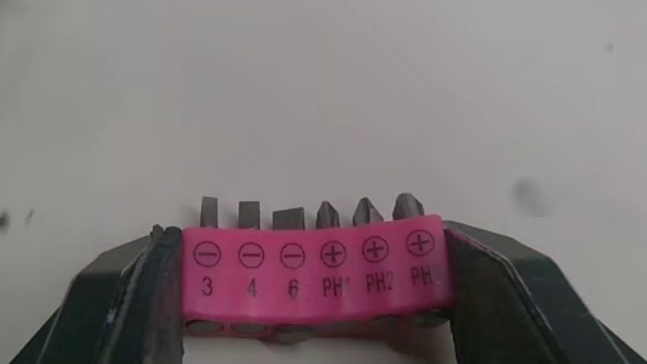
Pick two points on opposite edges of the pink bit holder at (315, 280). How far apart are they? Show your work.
True size ≈ 1.6 cm
Edges: (313, 230), (318, 325)
Size in the image = sqrt((318 - 313)^2 + (325 - 230)^2) = 95 px
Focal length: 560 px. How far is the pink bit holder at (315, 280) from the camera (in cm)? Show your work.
Distance from the camera = focal length * true size / size in the image = 560 * 1.6 / 95 = 9.4 cm
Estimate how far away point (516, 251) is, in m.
0.08
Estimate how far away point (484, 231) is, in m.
0.09
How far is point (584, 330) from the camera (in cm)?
6.3
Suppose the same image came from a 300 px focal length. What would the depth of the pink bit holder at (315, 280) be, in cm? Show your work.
Distance from the camera = focal length * true size / size in the image = 300 * 1.6 / 95 = 5.1 cm
